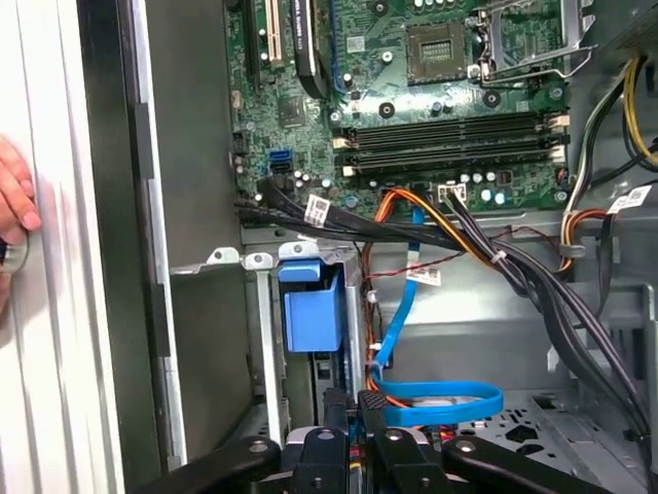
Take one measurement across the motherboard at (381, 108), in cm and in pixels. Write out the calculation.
Actual span ≈ 24.5 cm
Opposite edges: (231, 108), (567, 108)
Span in pixels = 567 - 231 = 336 px
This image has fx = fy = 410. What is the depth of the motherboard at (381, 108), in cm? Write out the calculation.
Depth = focal length × actual span / span in pixels = 410 × 24.5 / 336 = 29.9 cm
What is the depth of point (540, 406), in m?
0.301
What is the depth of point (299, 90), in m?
0.311
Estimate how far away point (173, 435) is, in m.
0.178
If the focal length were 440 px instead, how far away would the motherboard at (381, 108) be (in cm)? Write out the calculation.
Depth = focal length × actual span / span in pixels = 440 × 24.5 / 336 = 32.1 cm
